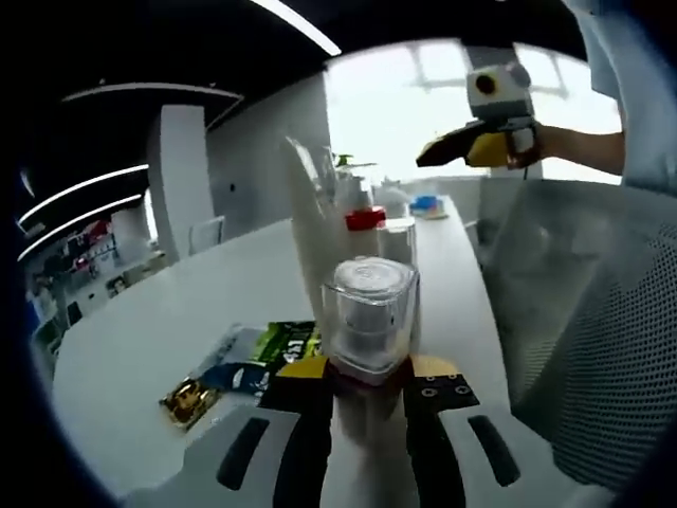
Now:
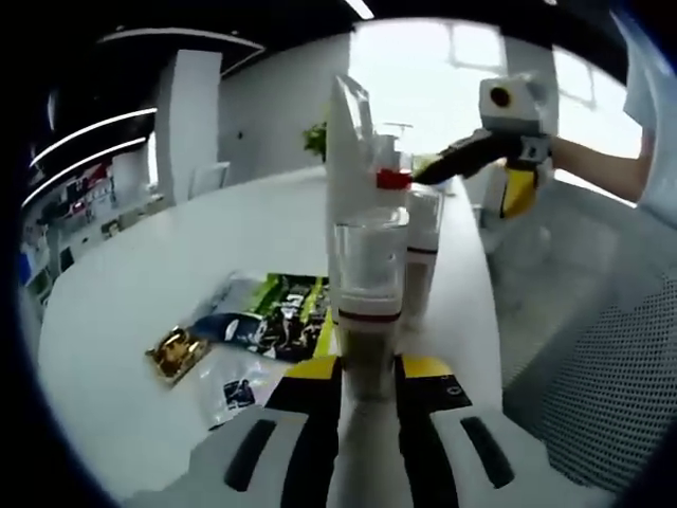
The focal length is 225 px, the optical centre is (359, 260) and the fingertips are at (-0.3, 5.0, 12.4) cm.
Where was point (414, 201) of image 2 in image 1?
[386, 238]
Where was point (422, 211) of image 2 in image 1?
[395, 245]
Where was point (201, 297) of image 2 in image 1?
[208, 350]
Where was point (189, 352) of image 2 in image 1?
[201, 400]
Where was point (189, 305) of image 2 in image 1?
[198, 357]
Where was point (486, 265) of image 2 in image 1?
[483, 281]
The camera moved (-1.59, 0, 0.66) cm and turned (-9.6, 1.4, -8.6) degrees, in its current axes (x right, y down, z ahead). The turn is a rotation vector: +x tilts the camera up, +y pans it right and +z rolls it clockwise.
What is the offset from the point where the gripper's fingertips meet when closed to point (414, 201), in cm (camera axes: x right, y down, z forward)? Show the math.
Same point in image 1: (386, 238)
Lens distortion: small
Without the rotation = (386, 238) rotated by (9.6, -1.4, 8.6) degrees = (387, 203)
Shift in x = 387 - 414 = -27 px
Pixels from centre = 387 - 359 = 28 px
Depth = (focal length * move right - pixels from centre * move ahead) / shift = (225 * (-1.59) - 28 * 0.66) / (-27) = (-357.75 - 18.48) / (-27) = -376.23 / (-27) = 13.9 cm
Right of the camera ≈ 3.5 cm
Down from the camera ≈ -3.8 cm
From the fingertips = (right, down, depth) - fingertips = (3.5, -3.8, 13.9) - (-0.3, 5.0, 12.4) = (3.8, -8.8, 1.5) cm
Between the fingers? no
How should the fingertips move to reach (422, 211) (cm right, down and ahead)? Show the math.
Same point in image 1: (395, 245)
Lens distortion: too large to triangulate
Estimated depth ≈ 13.8 cm
Right of the camera ≈ 4.0 cm
Down from the camera ≈ -3.2 cm
From the fingertips = (right, down, depth) - fingertips = (4.0, -3.2, 13.8) - (-0.3, 5.0, 12.4) = (4.3, -8.2, 1.4) cm
Between the fingers? no
